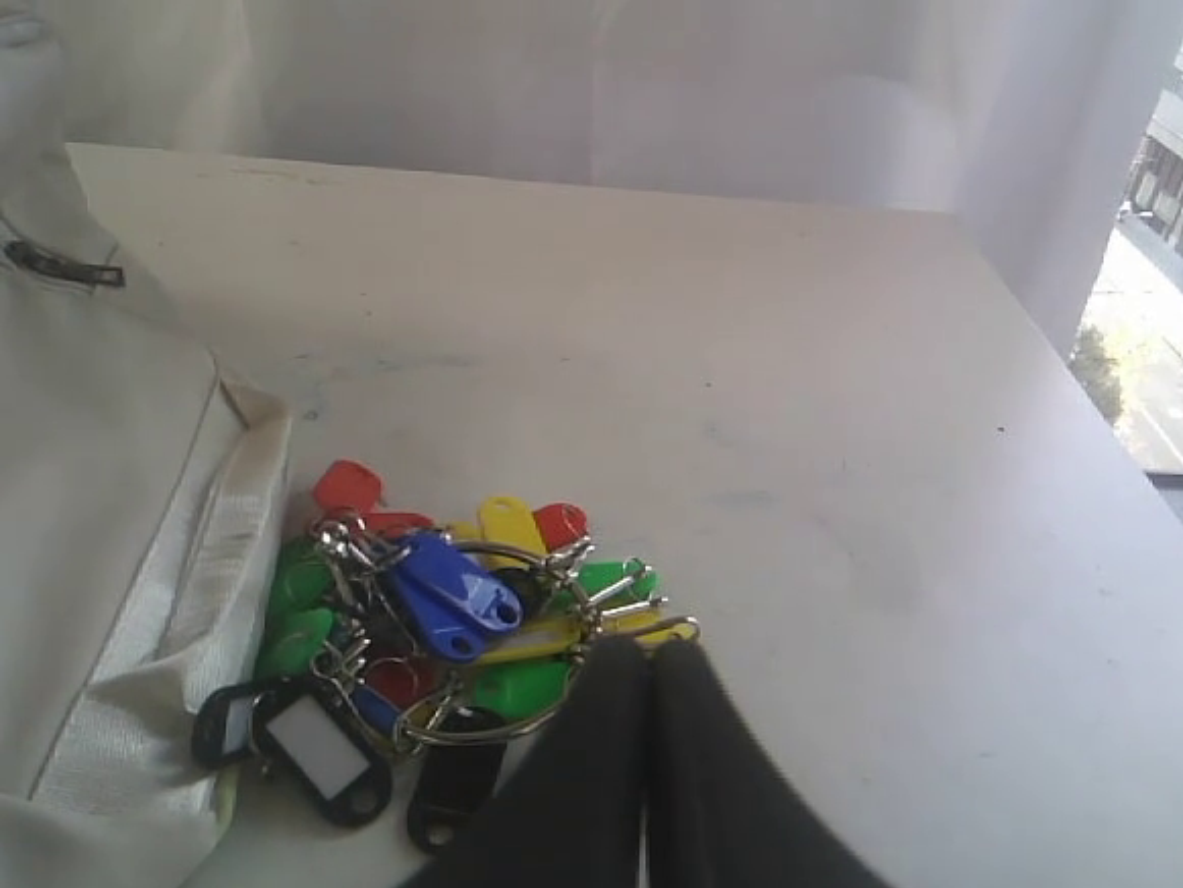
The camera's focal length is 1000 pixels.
1. The key tags at pixel (438,612) are how far from the camera in cm? Answer in a sentence.
That's 33.4 centimetres.
2. Give me the width of the key tags at pixel (438,612), please. Give it in cm. Tell me briefly.
The key tags at pixel (438,612): about 3.9 centimetres.
